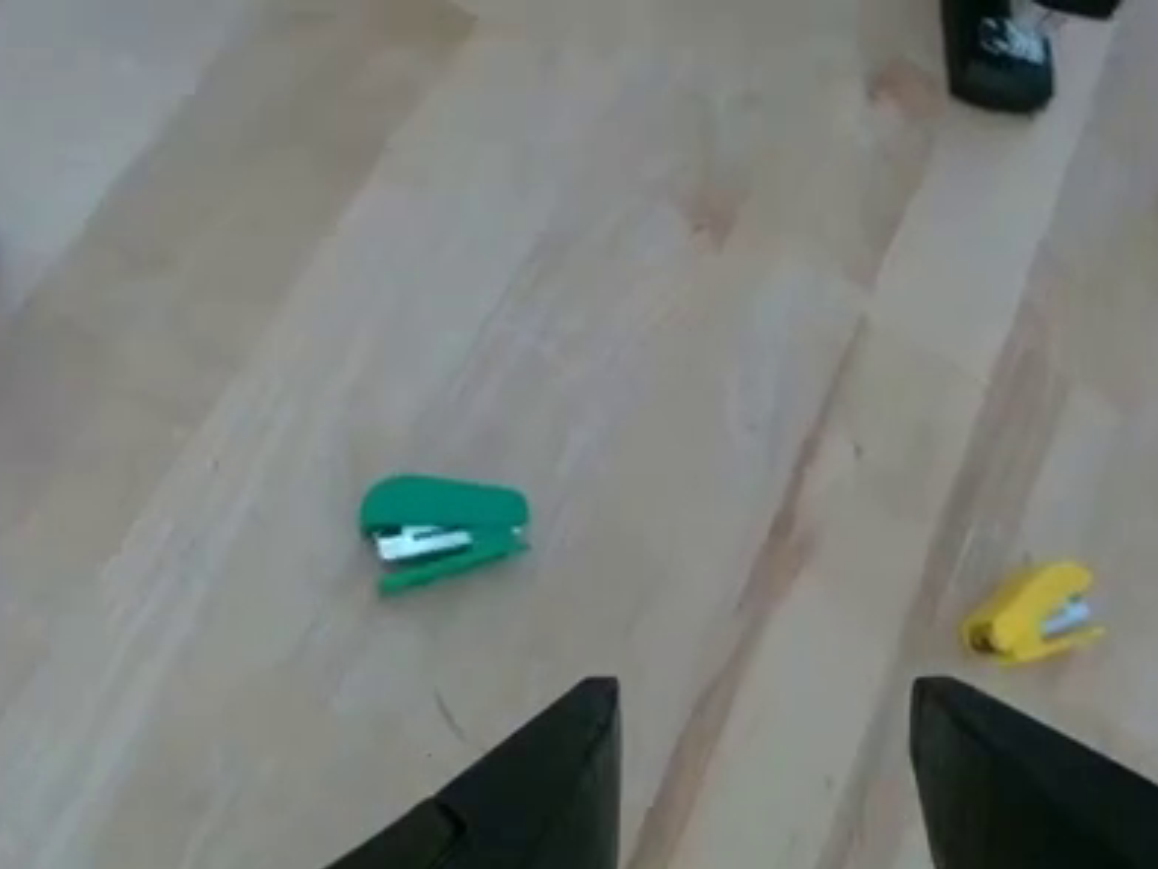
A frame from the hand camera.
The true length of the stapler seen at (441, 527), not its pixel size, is 3.5 cm.
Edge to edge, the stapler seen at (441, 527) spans 2.4 cm.
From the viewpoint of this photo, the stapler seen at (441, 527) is 22.5 cm away.
